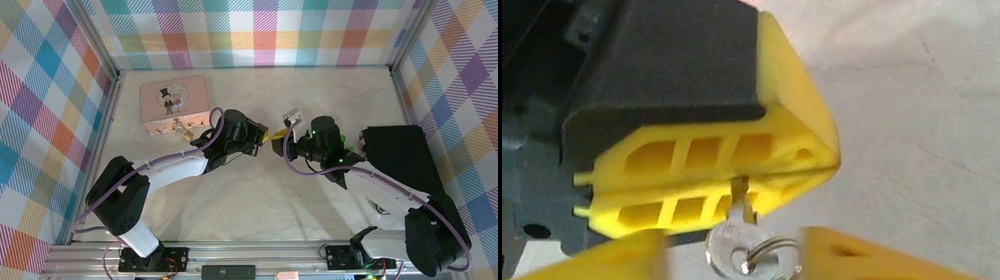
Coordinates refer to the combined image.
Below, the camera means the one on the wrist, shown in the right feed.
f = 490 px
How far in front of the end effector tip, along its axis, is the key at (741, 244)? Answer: Around 0.8 centimeters to go.
